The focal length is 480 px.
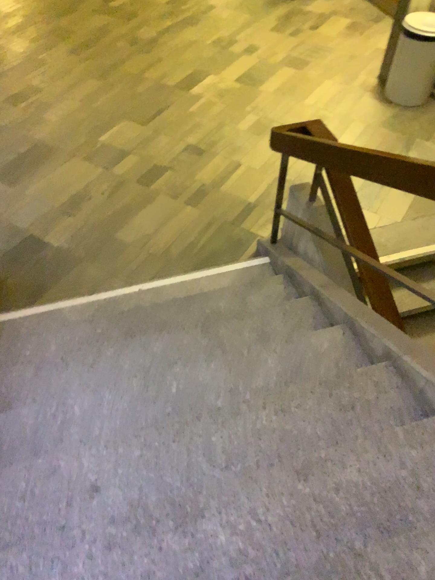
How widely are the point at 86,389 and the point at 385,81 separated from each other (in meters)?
4.36

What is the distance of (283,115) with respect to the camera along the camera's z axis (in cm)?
475

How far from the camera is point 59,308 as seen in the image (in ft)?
9.94

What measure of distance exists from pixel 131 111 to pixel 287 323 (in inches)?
129

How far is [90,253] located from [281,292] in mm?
1470

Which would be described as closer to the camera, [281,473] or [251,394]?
[281,473]

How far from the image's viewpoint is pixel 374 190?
3816 mm

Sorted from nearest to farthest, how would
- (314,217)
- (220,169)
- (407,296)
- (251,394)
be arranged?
(251,394) → (407,296) → (314,217) → (220,169)

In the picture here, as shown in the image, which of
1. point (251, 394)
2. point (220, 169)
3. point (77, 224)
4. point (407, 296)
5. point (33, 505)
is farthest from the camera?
point (220, 169)

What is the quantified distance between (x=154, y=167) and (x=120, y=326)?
6.38 feet

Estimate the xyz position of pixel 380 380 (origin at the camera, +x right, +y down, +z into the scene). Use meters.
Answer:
(0.68, 0.40, 2.00)

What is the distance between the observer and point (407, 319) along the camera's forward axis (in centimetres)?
230

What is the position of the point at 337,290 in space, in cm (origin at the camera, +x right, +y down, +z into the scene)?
(64, 3, 256)

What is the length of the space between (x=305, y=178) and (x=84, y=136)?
7.12 feet

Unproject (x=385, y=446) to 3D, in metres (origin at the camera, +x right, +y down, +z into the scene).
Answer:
(0.58, 0.56, 1.66)

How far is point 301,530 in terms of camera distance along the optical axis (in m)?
1.43

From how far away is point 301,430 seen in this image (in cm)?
178

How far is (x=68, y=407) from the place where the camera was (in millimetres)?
2059

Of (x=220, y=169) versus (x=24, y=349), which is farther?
(x=220, y=169)

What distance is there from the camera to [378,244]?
3574 millimetres

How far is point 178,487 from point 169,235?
2.26 metres

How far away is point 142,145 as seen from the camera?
441 cm

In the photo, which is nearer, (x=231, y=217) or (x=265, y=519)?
(x=265, y=519)
